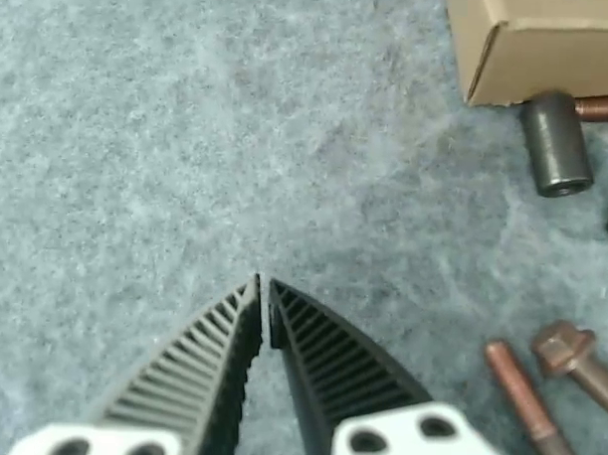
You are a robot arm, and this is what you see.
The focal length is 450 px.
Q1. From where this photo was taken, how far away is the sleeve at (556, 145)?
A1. Roughly 14.9 centimeters

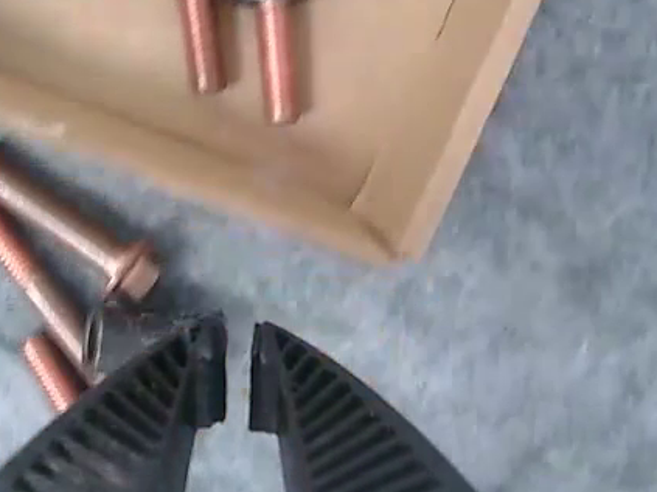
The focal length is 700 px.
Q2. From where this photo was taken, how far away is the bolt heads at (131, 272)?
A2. Roughly 17.6 centimeters

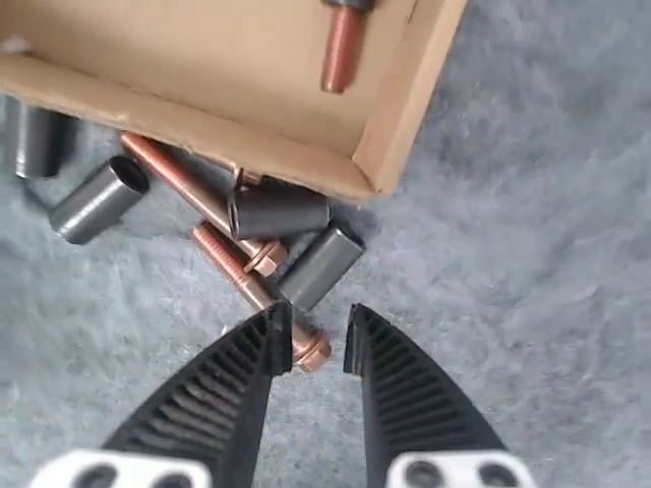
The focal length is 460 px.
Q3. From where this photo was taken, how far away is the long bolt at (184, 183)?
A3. Roughly 17.2 centimeters

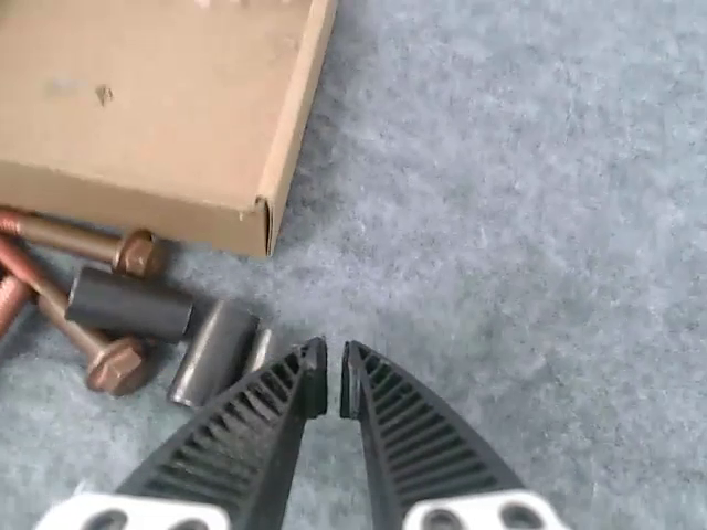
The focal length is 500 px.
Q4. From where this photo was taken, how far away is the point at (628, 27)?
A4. Roughly 25.3 centimeters

